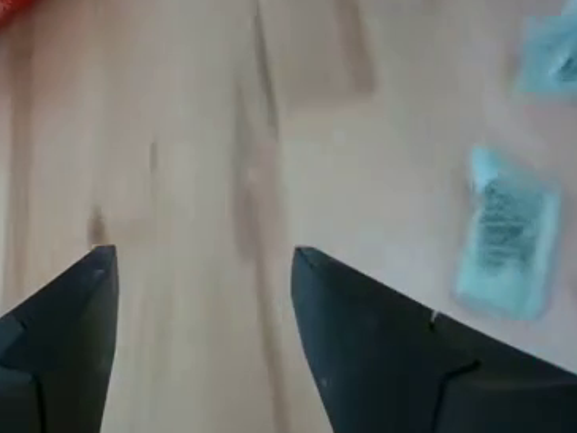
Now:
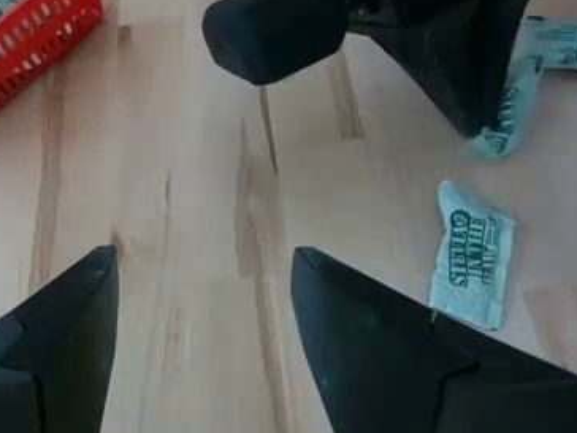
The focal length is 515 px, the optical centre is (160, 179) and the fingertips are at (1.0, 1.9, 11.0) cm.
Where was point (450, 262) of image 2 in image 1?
[483, 242]
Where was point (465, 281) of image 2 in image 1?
[500, 263]
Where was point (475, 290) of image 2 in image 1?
[512, 274]
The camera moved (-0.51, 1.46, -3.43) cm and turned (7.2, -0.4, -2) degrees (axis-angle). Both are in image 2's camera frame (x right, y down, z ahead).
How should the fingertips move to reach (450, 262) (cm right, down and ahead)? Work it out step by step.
Match in image 1: (483, 242)
Lens distortion: small
Corrected for the turn = (483, 242) rotated by (-7.2, 0.4, 2) degrees = (493, 321)
Disparity in y = 321 − 262 = 59 px
Pixels from centre = 321 − 179 = 142 px
Depth = (focal length × move down − pixels from centre × move ahead) ÷ disparity = (515 × 1.46 − 142 × (-3.43)) ÷ 59 = (751.9 − (-487.06)) ÷ 59 = 1238.96 ÷ 59 = 21.0 cm
Right of the camera ≈ 12.0 cm
Down from the camera ≈ 3.4 cm
Offset = (right, down, depth) − fingertips = (12.0, 3.4, 21.0) − (1.0, 1.9, 11.0) = (11.0, 1.5, 10.0) cm
Between the fingers? no
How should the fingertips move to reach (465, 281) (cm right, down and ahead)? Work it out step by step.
Match in image 1: (500, 263)
Lens distortion: small
Corrected for the turn = (500, 263) rotated by (-7.2, 0.4, 2) degrees = (511, 344)
Disparity in y = 344 − 281 = 63 px
Pixels from centre = 344 − 179 = 165 px
Depth = (focal length × move down − pixels from centre × move ahead) ÷ disparity = (515 × 1.46 − 165 × (-3.43)) ÷ 63 = (751.9 − (-565.95)) ÷ 63 = 1317.85 ÷ 63 = 20.9 cm
Right of the camera ≈ 12.5 cm
Down from the camera ≈ 4.2 cm
Offset = (right, down, depth) − fingertips = (12.5, 4.2, 20.9) − (1.0, 1.9, 11.0) = (11.5, 2.3, 9.9) cm
Between the fingers? no
